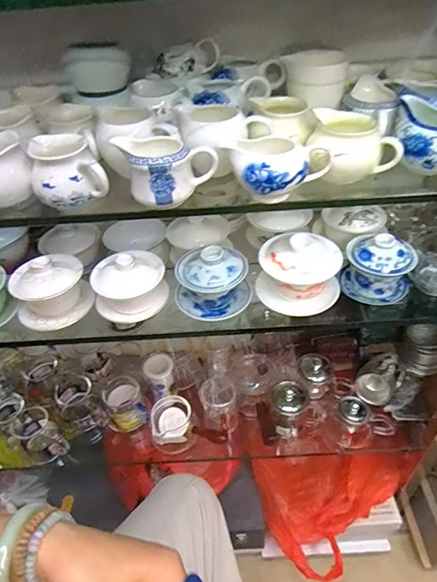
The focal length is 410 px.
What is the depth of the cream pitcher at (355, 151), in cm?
45.4
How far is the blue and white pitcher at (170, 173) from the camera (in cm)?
44.5
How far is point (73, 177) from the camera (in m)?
0.43
